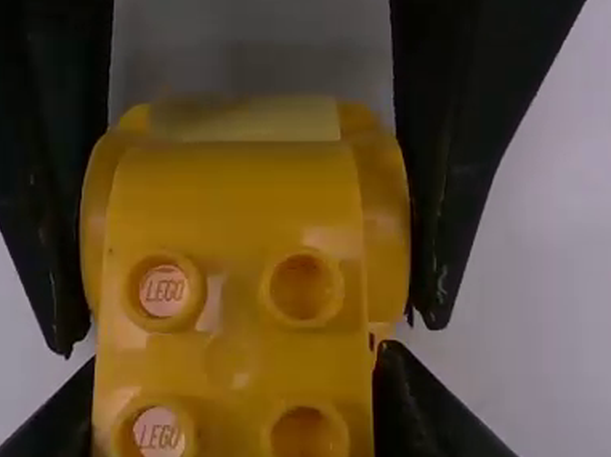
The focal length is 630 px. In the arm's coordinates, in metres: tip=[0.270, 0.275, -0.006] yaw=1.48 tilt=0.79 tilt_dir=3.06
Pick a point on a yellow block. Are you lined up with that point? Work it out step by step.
Yellow block: at (246, 226)
Going straight down, the gripper lands at: (255, 380)
Error right in the image ≈ -0.001 m
Error up in the image ≈ 0.018 m
Image right, in the arm's axes = (cos(yaw), sin(yaw)) = (cos(1.48), sin(1.48)) = (0.091, 0.996)
Image up, in the arm's axes = (-sin(yaw), cos(yaw)) = (-0.996, 0.091)
Move = error right × image right + error up × image up = -0.001 × (0.091, 0.996) + 0.018 × (-0.996, 0.091) = (-0.018, 0.001) m
Goal = tip + move = (0.270, 0.275) + (-0.018, 0.001) = (0.252, 0.276) m
Length of the move = √((-0.018)² + 0.001²) = 0.018 m
Lined up (within 0.02 m)? 0.018 < 0.02, so yes
